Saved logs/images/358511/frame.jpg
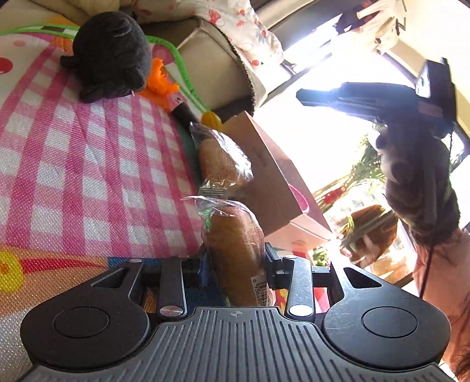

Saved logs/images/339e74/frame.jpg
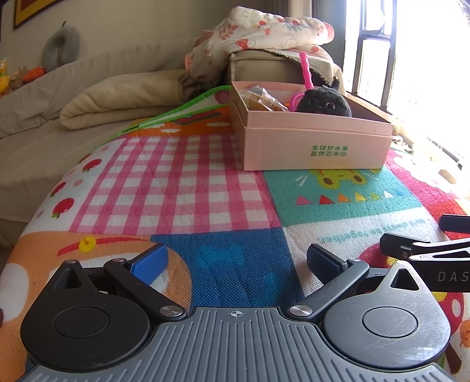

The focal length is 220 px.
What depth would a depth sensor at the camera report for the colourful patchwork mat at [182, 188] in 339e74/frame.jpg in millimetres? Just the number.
219
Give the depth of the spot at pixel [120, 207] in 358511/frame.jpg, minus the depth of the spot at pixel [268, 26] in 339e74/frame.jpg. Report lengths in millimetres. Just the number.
-285
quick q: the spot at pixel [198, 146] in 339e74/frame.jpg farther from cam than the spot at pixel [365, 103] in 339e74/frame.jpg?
No.
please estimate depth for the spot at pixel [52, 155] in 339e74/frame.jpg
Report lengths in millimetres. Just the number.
474
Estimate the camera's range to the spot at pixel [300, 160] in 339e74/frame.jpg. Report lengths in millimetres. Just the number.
239
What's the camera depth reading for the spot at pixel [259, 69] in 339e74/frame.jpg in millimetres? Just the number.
392
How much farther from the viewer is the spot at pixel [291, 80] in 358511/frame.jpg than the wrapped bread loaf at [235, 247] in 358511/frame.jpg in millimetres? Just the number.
2425
